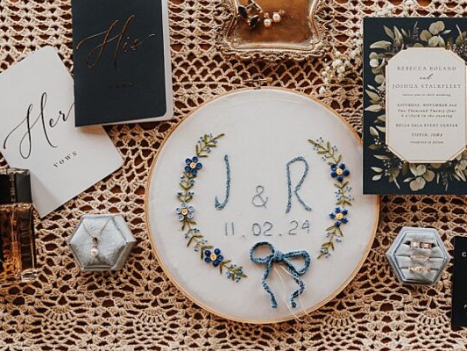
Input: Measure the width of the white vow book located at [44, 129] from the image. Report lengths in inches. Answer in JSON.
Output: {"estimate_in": 3.3}
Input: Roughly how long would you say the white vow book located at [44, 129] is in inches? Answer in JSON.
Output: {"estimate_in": 5.8}
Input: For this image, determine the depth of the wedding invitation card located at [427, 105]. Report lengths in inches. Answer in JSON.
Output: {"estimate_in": 25.6}
